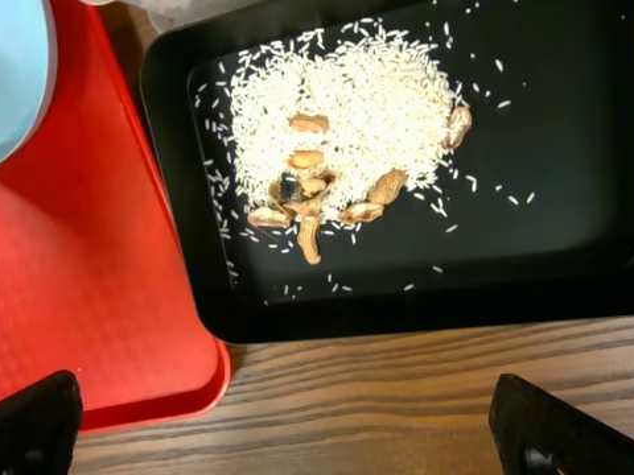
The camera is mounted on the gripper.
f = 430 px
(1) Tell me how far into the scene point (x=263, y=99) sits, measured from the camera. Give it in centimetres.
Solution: 26.1
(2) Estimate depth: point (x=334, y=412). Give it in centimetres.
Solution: 31.3
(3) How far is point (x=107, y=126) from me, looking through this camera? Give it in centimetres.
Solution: 28.4
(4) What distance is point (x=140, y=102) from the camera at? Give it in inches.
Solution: 10.9
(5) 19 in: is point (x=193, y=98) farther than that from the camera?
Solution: nope
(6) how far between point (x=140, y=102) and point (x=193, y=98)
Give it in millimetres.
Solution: 39
